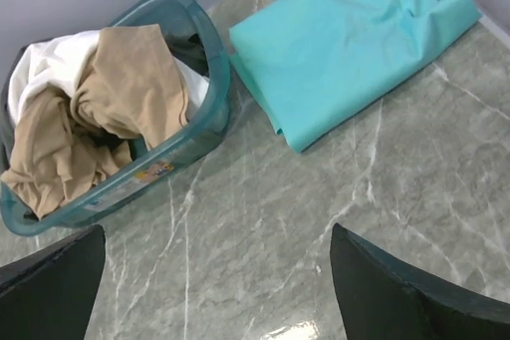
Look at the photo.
> Starting from the tan cloth at pixel (131, 95), which way in the image do you go to reach the teal basket at pixel (171, 9): up or down?
Up
> State which way the tan cloth at pixel (131, 95) must move sideways for it to be horizontally centred in the photo.
Right
> Is the gripper to the right or left of the teal basket at pixel (171, 9) in the image?
Right
